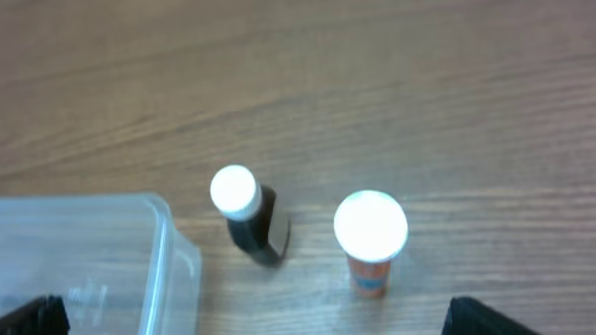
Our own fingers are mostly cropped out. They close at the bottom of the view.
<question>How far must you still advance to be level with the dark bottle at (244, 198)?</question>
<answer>14.6 cm</answer>
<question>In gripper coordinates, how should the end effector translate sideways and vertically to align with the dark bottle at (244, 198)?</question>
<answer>left 0.4 cm; down 4.6 cm</answer>
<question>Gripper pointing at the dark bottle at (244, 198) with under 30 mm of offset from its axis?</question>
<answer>nope</answer>
